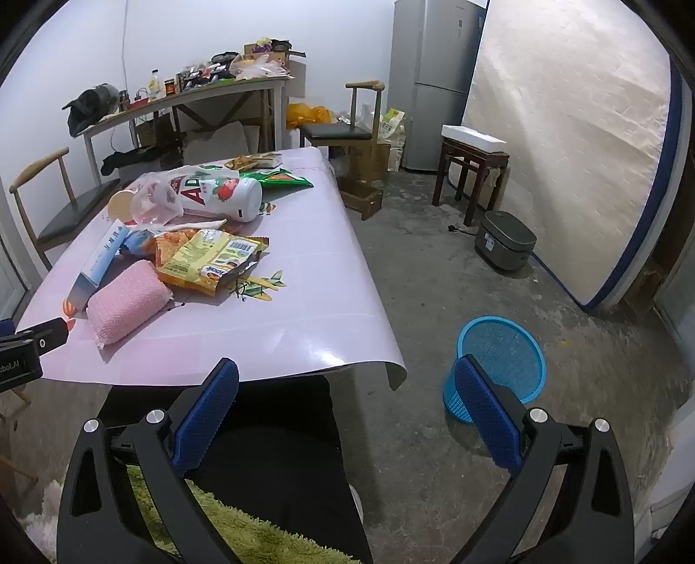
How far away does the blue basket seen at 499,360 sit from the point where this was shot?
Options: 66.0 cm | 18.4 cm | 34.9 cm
66.0 cm
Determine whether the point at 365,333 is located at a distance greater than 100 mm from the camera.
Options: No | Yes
Yes
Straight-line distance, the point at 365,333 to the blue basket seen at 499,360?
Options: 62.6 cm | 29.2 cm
62.6 cm
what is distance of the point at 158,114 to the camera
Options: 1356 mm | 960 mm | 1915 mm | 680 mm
1356 mm
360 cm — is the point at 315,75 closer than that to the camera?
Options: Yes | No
Yes
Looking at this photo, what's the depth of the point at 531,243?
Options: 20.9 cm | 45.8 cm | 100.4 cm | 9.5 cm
100.4 cm
